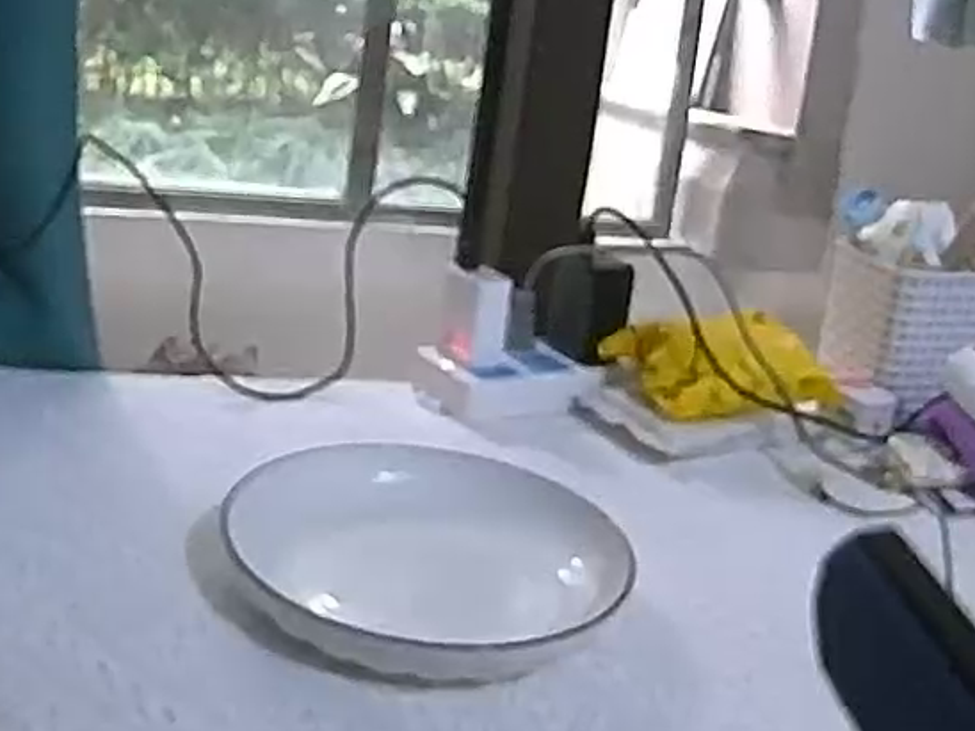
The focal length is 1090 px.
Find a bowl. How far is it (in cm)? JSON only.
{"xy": [415, 564], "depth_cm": 47.2}
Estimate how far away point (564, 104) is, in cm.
76.4
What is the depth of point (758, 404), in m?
0.649
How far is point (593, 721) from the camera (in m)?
0.374
